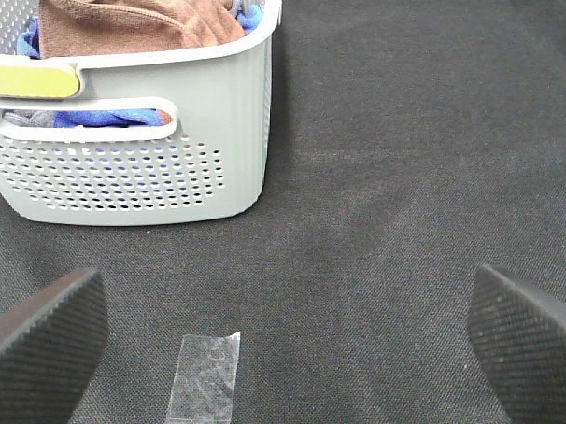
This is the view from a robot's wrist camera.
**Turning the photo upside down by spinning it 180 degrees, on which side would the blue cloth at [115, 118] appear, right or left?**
right

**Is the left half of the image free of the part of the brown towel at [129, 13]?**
no

